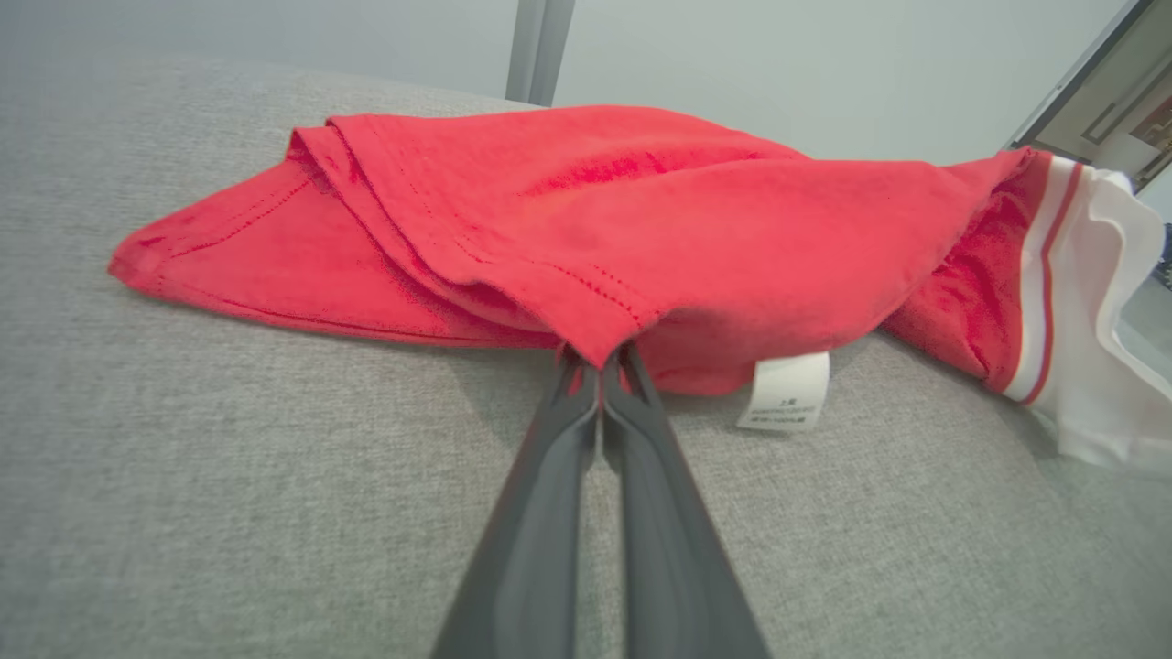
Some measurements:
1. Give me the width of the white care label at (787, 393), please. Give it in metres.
I'd put it at 0.024 meters.
